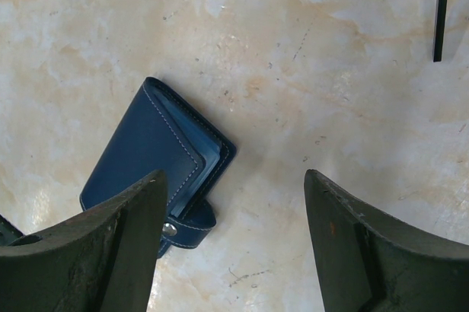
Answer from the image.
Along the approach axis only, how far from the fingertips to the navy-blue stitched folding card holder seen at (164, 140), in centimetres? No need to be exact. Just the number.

4

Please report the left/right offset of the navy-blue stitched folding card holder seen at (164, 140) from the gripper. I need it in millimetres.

left by 42

